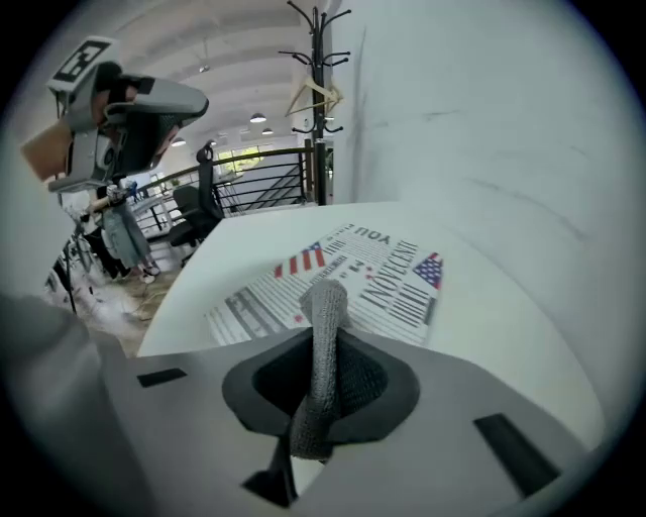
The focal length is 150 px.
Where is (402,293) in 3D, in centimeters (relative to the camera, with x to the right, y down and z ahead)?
(7.9, 3.9, 14.2)

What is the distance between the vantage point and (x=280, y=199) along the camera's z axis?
282.9 cm

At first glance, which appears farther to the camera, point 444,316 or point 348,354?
point 444,316

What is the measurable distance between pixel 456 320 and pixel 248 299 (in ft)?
0.77

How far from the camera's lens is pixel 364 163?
27.39 inches

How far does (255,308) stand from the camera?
0.436 feet

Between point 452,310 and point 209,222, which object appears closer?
point 452,310

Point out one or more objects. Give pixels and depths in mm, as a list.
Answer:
- rolled grey cloth [323,338]: 89 mm

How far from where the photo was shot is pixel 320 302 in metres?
0.10

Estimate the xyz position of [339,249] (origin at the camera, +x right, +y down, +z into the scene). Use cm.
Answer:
(2.1, -0.7, 20.9)

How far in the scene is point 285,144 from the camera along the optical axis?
405.7 cm

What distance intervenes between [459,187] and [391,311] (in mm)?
370

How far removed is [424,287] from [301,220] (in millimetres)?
309

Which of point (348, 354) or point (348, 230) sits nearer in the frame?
point (348, 354)

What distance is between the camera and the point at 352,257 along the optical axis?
193mm

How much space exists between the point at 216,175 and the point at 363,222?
6.364 feet

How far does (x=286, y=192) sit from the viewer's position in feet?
9.13

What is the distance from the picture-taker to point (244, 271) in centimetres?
22.3
